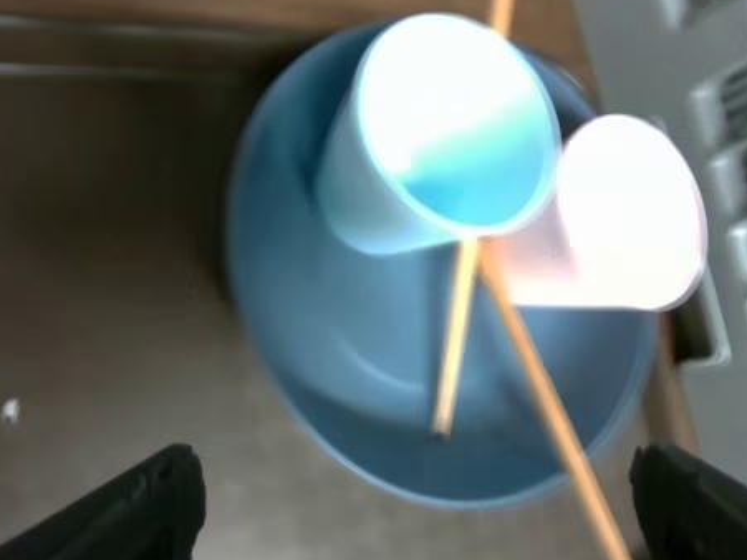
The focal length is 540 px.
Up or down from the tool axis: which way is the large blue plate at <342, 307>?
down
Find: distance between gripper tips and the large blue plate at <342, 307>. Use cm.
about 14.7 cm
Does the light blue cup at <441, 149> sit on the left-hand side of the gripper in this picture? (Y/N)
N
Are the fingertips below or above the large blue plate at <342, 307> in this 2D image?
below
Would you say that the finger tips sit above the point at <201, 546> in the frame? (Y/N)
Y
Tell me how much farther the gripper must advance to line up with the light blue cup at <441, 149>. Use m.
about 0.159 m
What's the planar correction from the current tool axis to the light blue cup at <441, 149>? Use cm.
right 1.2 cm; up 2.1 cm
